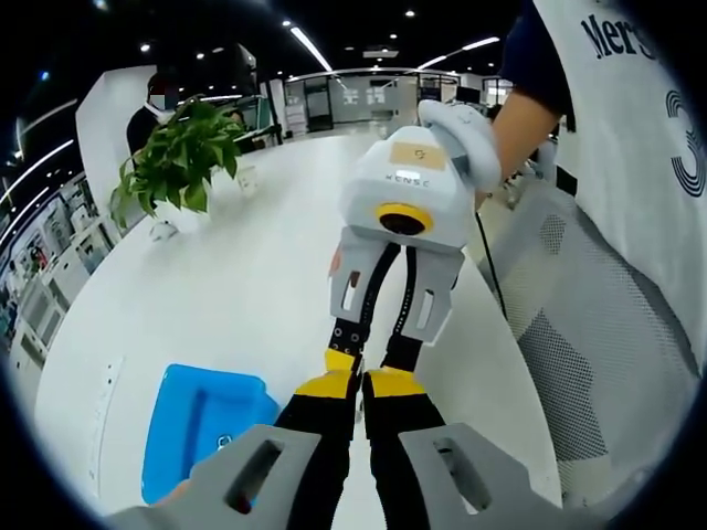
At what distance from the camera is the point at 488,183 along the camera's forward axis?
0.345 ft

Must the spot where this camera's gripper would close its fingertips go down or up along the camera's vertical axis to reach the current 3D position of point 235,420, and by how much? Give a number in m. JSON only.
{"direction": "down", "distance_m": 0.097}

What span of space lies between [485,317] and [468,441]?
24.0 cm

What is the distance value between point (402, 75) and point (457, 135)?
6663 millimetres

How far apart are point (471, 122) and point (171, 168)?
545 millimetres

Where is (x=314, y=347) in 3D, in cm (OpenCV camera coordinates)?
(-4.8, 9.0, 24.5)

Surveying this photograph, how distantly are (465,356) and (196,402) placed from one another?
0.997ft

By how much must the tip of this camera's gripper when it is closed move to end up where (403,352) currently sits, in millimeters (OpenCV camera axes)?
(27, -2, 26)

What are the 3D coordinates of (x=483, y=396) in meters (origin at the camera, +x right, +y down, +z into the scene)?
(0.124, 0.128, 0.177)

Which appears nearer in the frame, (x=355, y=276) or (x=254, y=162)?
(x=355, y=276)

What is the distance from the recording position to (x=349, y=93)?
16.143 ft

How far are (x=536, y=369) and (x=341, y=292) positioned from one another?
266 mm

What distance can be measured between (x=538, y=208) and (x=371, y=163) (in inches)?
10.60

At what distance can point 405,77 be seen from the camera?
4496 millimetres

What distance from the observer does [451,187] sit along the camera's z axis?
90mm

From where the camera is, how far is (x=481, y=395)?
178mm

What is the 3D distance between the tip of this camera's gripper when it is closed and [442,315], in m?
0.064

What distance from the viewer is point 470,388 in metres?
0.187

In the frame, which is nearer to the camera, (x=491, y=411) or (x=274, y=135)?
(x=491, y=411)

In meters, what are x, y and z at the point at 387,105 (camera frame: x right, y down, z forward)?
(0.797, -4.244, 5.055)

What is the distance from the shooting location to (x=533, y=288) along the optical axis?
9.51 inches

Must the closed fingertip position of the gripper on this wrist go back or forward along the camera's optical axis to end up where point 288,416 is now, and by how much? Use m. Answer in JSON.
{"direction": "back", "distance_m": 0.051}

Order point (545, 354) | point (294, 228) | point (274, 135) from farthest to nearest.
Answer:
point (274, 135) > point (294, 228) > point (545, 354)

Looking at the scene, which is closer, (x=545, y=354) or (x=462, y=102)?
(x=545, y=354)

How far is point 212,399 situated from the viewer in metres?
0.189

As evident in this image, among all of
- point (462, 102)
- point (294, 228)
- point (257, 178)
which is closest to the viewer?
point (294, 228)

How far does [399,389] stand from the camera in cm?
8.8
